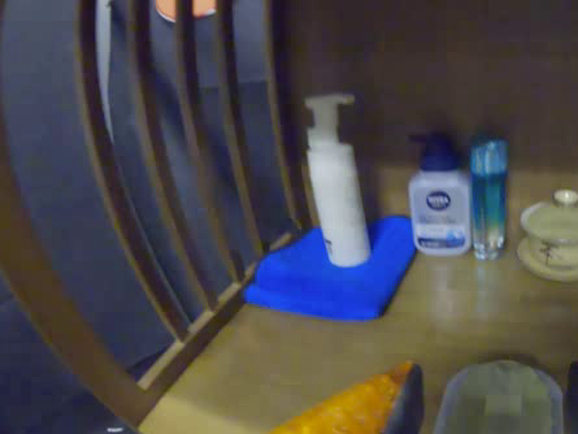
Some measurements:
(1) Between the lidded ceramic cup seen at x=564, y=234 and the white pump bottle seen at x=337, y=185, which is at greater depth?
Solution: the white pump bottle
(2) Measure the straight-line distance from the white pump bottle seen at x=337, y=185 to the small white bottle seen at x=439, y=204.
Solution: about 10 cm
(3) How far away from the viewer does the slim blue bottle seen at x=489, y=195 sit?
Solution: about 34 cm
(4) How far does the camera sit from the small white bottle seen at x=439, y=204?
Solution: about 37 cm
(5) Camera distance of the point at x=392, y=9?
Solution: about 34 cm
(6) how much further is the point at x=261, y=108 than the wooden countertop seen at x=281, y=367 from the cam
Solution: about 13 cm
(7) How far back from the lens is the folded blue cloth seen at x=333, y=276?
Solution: about 38 cm
